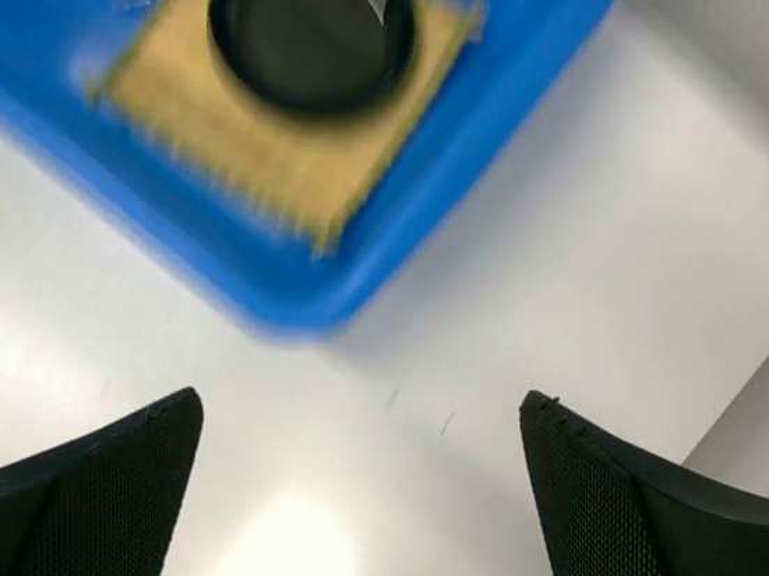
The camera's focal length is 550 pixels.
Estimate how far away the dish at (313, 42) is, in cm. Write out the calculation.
Real span ≈ 13.4 cm
Opposite edges: (225, 59), (408, 59)
Span in the image = 408 - 225 = 183 px
Distance from the camera = focal length · real span / span in the image = 550 · 13.4 / 183 = 40.3 cm
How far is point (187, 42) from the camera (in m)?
0.407
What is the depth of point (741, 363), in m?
0.457
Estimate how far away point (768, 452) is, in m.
0.418
